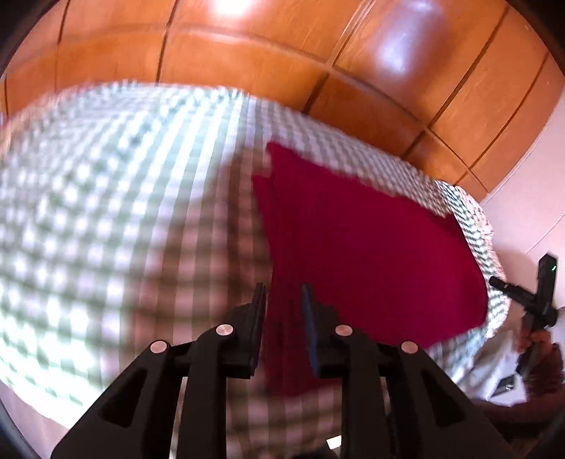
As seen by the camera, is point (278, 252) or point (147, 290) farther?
point (278, 252)

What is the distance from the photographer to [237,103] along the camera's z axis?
365 millimetres

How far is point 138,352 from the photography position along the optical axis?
109 millimetres

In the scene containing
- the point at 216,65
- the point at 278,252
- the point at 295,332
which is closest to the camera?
the point at 295,332

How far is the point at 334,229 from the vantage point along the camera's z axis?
0.799ft

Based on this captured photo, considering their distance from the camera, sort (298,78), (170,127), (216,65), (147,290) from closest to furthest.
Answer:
(147,290) < (170,127) < (216,65) < (298,78)

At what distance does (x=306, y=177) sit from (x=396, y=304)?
7.71 inches

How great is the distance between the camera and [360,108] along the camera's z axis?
502 mm

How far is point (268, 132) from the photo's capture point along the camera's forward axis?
0.328 metres

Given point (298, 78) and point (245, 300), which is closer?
point (245, 300)

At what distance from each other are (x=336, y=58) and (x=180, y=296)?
1.869 feet

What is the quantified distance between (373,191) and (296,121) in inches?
8.73

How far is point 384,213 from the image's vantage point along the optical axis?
30.2cm

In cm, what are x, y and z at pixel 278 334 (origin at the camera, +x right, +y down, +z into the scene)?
(-0.3, 7.7, 15.7)

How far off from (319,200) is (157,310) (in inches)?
8.33

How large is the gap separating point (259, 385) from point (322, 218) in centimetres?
18.4

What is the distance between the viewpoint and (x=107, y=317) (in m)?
0.111

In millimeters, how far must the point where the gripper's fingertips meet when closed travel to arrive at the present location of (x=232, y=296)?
50

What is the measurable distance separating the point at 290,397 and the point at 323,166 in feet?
0.992

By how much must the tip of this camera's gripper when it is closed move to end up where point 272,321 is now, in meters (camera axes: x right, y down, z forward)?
(-0.008, 0.033, 0.031)

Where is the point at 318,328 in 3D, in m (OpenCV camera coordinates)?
(0.015, 0.038, 0.083)

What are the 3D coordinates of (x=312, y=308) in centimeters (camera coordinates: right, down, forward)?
(1.4, 3.4, 9.7)

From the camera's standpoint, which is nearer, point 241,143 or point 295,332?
point 295,332

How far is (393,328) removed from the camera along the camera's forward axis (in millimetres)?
199

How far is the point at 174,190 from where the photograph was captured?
0.206 meters

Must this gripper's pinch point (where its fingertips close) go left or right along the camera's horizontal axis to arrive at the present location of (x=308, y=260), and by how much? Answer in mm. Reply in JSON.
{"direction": "right", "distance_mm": 26}

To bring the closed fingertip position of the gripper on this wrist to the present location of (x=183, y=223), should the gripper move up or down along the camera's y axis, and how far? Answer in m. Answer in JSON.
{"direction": "up", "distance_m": 0.046}
